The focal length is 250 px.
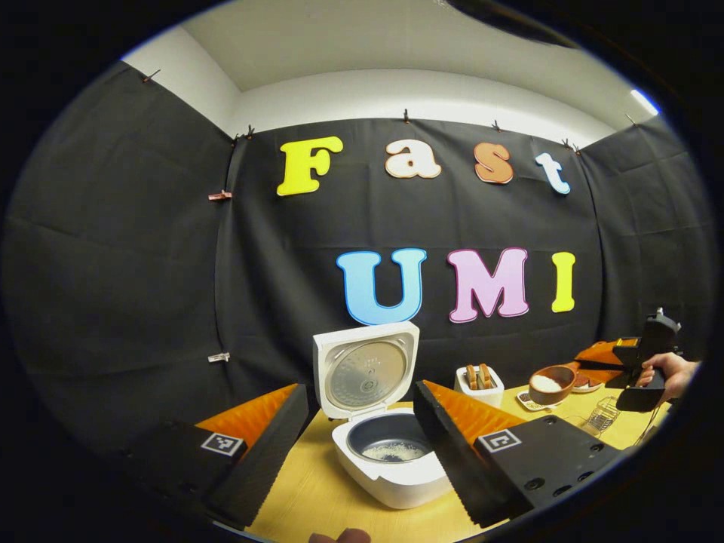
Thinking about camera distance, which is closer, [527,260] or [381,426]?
[381,426]

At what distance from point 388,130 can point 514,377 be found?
137.3cm

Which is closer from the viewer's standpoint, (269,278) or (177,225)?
(177,225)

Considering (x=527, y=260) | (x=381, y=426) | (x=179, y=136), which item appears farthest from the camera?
(x=527, y=260)

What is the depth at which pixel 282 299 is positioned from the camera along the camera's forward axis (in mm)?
864

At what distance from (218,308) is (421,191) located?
3.172 feet

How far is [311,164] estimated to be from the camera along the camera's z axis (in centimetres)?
92.8

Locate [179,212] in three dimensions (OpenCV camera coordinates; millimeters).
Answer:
(-647, -244, 654)

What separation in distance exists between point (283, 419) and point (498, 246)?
0.988m

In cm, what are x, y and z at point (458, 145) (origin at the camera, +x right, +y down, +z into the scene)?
(45.4, -66.2, 91.0)

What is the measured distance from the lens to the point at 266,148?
3.119 feet

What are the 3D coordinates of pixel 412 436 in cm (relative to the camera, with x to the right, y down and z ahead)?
(12.8, 45.3, 44.9)

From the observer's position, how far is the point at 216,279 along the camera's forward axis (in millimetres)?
836

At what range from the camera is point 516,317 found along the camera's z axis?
0.829 m

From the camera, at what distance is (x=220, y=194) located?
86.0 cm

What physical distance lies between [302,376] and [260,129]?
1.372 m

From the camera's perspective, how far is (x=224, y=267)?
856mm

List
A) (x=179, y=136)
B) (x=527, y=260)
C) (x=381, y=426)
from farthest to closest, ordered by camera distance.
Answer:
(x=527, y=260), (x=179, y=136), (x=381, y=426)

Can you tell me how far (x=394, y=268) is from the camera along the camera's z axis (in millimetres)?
879

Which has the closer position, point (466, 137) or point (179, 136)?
point (179, 136)

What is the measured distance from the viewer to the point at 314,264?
34.90 inches

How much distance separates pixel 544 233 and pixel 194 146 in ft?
5.124

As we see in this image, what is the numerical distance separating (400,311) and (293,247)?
0.485 meters
